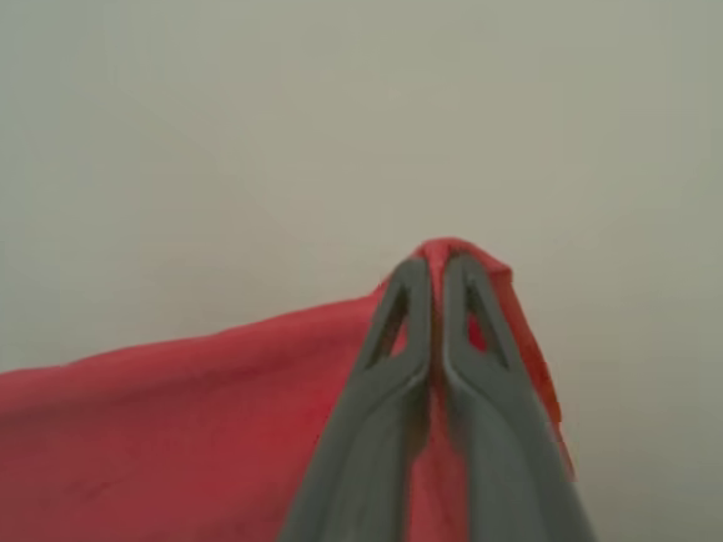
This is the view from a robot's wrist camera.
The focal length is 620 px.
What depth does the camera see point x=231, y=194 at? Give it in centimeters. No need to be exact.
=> 40
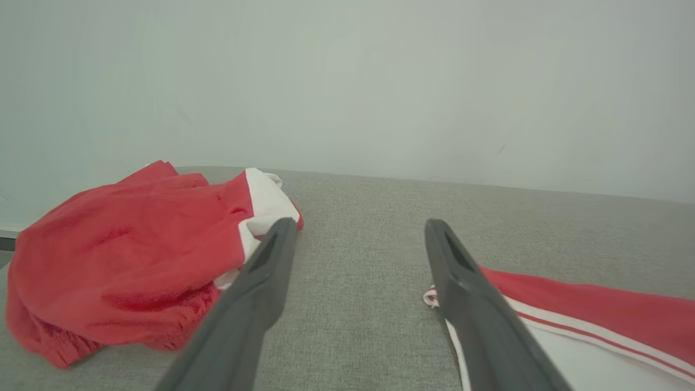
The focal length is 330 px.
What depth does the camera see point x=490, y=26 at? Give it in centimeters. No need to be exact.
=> 51
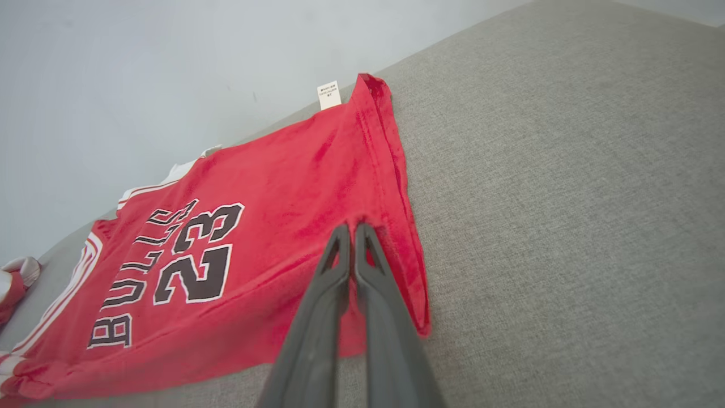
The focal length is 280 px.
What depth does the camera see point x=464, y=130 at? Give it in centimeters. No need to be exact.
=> 21
